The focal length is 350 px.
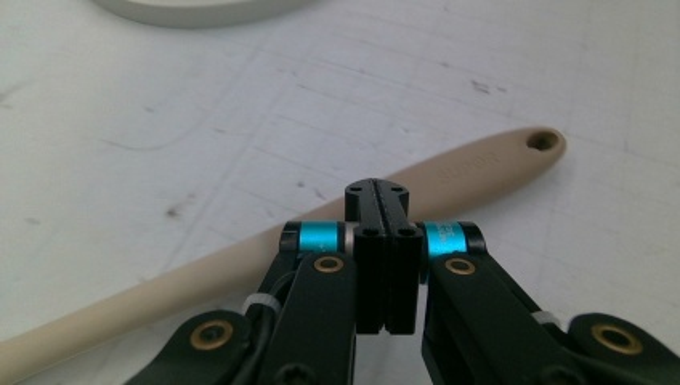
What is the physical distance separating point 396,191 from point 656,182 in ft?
0.377

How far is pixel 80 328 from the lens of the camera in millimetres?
90

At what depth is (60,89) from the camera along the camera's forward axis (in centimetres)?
16.9

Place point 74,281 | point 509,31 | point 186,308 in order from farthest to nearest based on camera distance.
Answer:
1. point 509,31
2. point 74,281
3. point 186,308

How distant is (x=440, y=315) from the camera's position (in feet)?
0.210

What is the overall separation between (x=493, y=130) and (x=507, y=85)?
29 millimetres

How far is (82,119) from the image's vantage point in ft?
0.521

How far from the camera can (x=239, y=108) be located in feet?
0.521

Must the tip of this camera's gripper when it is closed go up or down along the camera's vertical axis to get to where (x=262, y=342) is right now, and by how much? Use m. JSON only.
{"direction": "down", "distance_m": 0.017}

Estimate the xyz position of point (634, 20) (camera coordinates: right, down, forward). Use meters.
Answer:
(0.153, -0.089, 0.178)

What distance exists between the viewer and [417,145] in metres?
0.145

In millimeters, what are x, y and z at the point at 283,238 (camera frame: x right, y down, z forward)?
(-12, 10, 78)

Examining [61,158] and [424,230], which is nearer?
[424,230]

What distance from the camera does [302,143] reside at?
14.8 cm

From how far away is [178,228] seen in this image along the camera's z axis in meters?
0.130

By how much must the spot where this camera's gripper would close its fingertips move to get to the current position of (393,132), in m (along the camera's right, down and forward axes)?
(0.013, -0.032, 0.036)

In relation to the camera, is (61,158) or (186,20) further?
(186,20)

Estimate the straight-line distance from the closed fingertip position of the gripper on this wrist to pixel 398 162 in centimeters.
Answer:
3.7

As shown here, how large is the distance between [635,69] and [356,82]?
0.131m

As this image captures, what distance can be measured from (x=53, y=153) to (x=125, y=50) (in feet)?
0.218

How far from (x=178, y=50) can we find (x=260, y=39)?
0.043 meters

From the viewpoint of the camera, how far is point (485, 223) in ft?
0.412

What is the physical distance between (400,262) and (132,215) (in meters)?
0.111

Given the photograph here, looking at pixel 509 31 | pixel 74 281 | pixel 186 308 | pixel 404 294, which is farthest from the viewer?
pixel 509 31

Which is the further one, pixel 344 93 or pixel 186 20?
pixel 186 20

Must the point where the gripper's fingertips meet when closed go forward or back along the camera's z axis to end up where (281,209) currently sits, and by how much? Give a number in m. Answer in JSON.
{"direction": "forward", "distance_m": 0.021}

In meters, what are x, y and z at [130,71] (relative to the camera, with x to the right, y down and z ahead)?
(-0.104, -0.060, 0.173)
